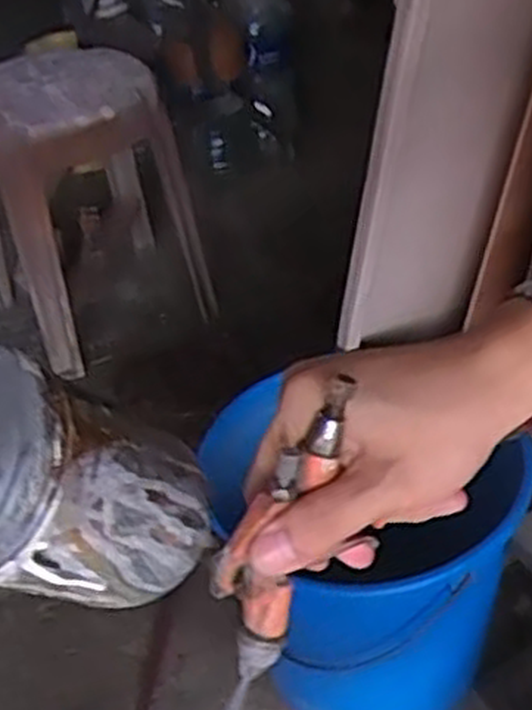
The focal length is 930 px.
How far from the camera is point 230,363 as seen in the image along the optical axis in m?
1.696

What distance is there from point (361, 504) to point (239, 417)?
2.282 ft

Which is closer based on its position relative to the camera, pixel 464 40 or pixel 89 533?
pixel 89 533

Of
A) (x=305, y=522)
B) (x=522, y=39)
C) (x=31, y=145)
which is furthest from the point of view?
(x=31, y=145)

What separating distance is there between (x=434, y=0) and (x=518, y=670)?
771mm

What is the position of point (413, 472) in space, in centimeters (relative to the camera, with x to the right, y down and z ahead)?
(5.5, 4.4, 34.7)

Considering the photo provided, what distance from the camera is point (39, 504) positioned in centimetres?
29.7

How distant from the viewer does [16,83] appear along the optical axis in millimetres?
1563

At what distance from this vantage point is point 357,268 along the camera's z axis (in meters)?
0.987

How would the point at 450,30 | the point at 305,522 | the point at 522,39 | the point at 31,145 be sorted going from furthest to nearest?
the point at 31,145, the point at 522,39, the point at 450,30, the point at 305,522

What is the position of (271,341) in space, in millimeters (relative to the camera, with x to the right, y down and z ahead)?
(11, -25, 1726)

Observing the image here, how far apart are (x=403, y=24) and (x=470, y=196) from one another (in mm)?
310

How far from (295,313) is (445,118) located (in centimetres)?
89.4

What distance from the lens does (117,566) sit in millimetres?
333

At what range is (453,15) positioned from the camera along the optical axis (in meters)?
0.778

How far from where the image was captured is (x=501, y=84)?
0.912 m

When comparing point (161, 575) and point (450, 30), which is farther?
point (450, 30)

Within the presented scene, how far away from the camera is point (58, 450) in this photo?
0.994 feet

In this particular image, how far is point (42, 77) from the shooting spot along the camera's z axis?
1.563 metres

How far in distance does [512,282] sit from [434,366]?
631 millimetres

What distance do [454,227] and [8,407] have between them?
2.669 feet

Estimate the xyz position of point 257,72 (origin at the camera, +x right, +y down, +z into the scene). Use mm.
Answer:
(-18, -611, 2069)

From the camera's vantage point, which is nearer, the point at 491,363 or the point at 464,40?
the point at 491,363
